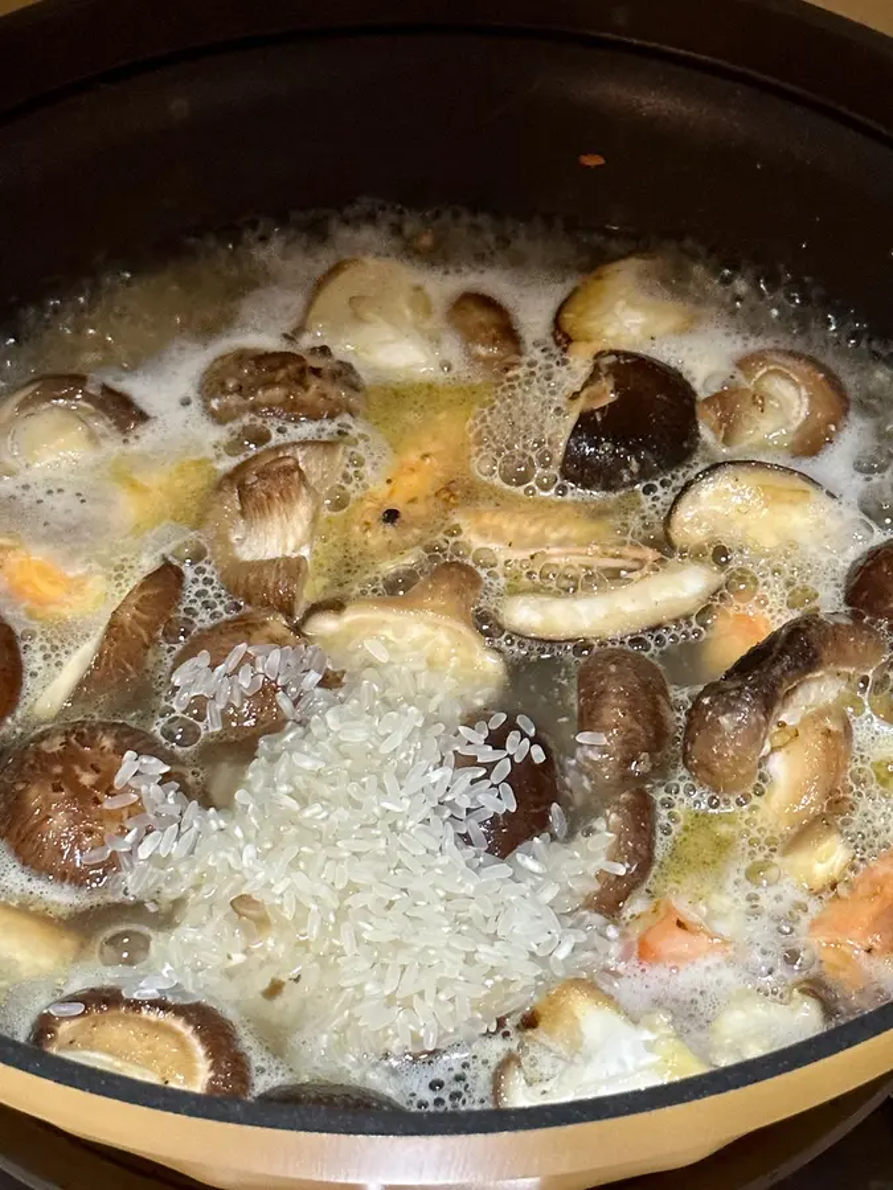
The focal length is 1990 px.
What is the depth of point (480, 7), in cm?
41.4
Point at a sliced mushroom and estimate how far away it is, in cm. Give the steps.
Location: (613, 603)
Opposite edges: (504, 624), (721, 582)
Size in pixels = √((721 - 504)² + (624 - 582)²) = 221 px
Real size ≈ 4.5 cm
Distance from the camera = focal length × real size / size in pixels = 1990 × 4.5 / 221 = 40.5 cm
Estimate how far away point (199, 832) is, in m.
0.367
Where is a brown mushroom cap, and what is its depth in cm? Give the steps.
Location: (148, 1041)
Opposite edges: (40, 1017), (249, 1065)
Size in pixels = √((249 - 40)² + (1065 - 1017)²) = 214 px
Real size ≈ 3.6 cm
Distance from the camera = focal length × real size / size in pixels = 1990 × 3.6 / 214 = 33.5 cm
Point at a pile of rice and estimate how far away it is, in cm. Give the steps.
Location: (376, 874)
Opposite edges: (126, 874), (610, 870)
Size in pixels = √((610 - 126)² + (874 - 870)²) = 484 px
Real size ≈ 8.7 cm
Distance from the camera = focal length × real size / size in pixels = 1990 × 8.7 / 484 = 35.8 cm
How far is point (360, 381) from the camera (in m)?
0.443
